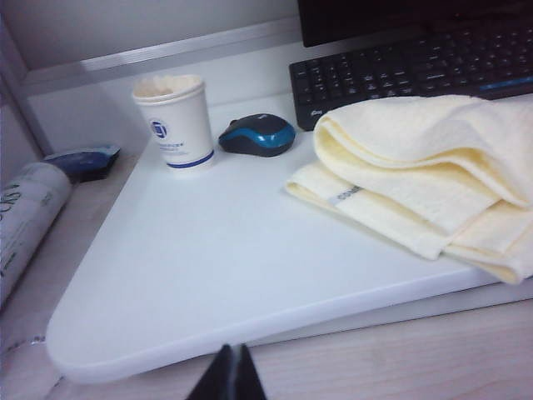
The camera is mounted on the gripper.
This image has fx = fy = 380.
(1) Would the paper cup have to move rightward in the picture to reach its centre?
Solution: yes
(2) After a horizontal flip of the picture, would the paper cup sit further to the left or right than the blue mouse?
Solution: right
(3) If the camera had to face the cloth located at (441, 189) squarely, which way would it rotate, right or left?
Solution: right
